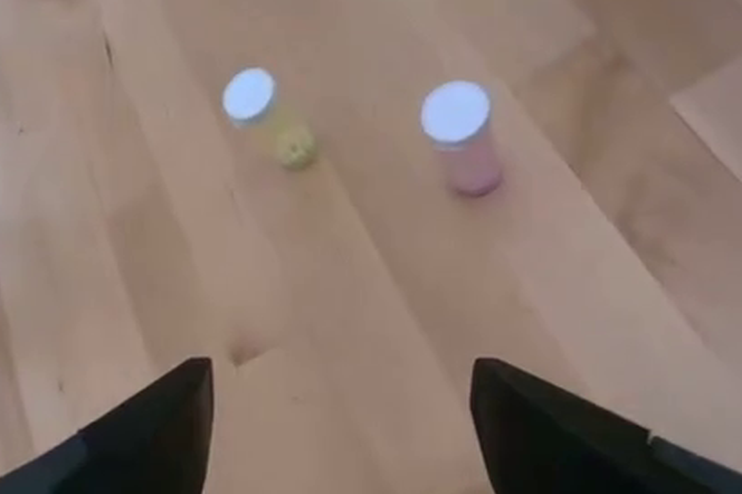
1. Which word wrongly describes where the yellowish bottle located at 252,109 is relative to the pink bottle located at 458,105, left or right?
right
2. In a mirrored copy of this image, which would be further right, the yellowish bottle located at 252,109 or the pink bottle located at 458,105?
the yellowish bottle
